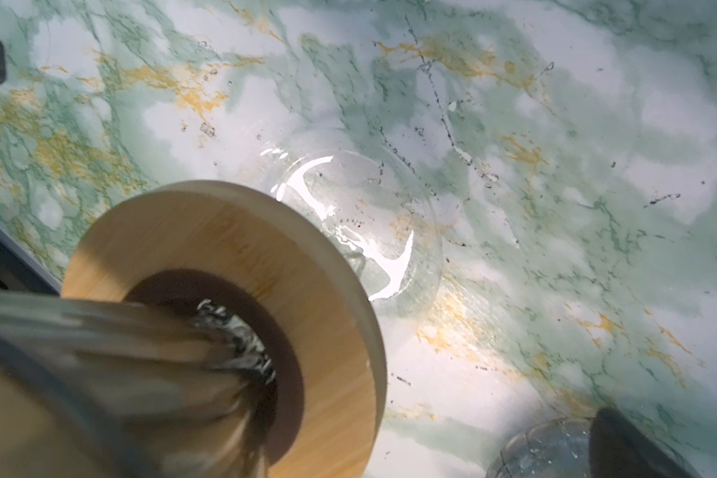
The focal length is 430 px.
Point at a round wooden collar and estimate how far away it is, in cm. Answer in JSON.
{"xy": [196, 240], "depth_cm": 11.3}
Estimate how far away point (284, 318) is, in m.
0.11
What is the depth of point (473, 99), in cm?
20.4
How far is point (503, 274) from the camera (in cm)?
22.0
